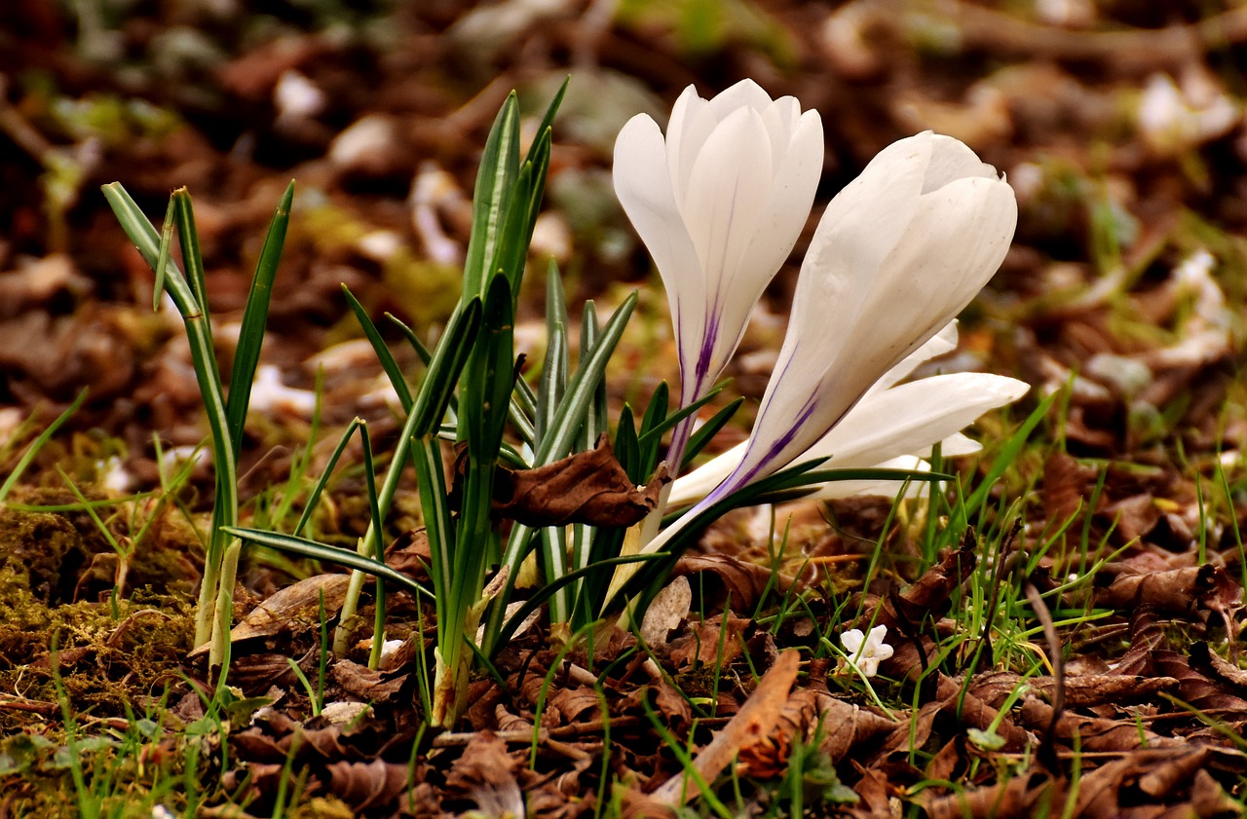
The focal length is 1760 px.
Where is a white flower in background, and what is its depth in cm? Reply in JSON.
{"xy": [718, 210], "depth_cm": 29.5}
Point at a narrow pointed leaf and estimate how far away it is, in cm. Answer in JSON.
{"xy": [256, 316], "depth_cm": 30.7}
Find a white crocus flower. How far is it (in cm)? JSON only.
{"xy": [876, 292], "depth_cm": 28.8}
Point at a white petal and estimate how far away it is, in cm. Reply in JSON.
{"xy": [726, 234], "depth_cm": 29.8}
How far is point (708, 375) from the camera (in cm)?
31.1
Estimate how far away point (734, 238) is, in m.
0.30
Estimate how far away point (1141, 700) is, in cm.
32.7
